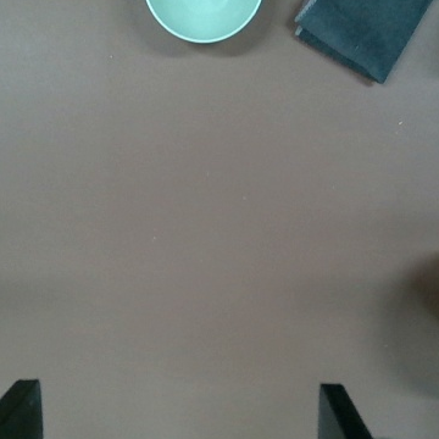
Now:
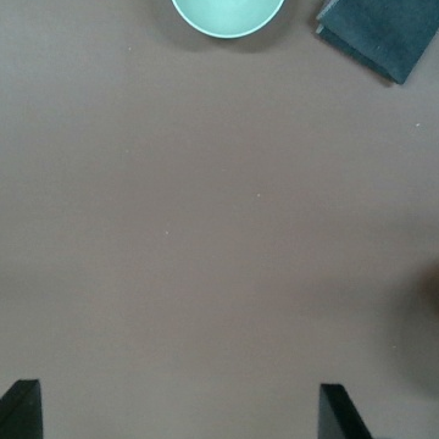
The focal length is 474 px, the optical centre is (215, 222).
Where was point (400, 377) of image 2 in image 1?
[393, 376]
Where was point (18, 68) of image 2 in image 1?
[2, 79]
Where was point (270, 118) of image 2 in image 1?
[252, 121]
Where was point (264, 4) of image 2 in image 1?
[241, 8]
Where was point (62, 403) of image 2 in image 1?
[56, 411]
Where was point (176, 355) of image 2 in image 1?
[168, 360]
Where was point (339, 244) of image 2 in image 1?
[327, 244]
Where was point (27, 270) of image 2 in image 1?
[17, 279]
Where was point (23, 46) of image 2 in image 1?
[6, 58]
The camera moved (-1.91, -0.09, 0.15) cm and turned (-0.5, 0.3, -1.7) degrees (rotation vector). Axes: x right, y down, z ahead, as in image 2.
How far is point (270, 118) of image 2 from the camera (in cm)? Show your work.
Match in image 1: (252, 121)
Lens distortion: small
Without the rotation = (252, 121) rotated by (0.5, -0.3, 1.7) degrees = (253, 118)
Disparity in x = 253 - 270 = -17 px
Pixels from centre = 253 - 215 = 38 px
Depth = (focal length * move right - pixels from centre * move ahead) / disparity = (474 * (-1.91) - 38 * 0.15) / (-17) = (-905.34 - 5.7) / (-17) = -911.04 / (-17) = 53.6 cm
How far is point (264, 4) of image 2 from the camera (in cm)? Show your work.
Match in image 1: (241, 8)
Lens distortion: small
Without the rotation = (241, 8) rotated by (0.5, -0.3, 1.7) degrees = (245, 4)
Disparity in x = 245 - 264 = -19 px
Pixels from centre = 245 - 215 = 30 px
Depth = (focal length * move right - pixels from centre * move ahead) / disparity = (474 * (-1.91) - 30 * 0.15) / (-19) = (-905.34 - 4.5) / (-19) = -909.84 / (-19) = 47.9 cm
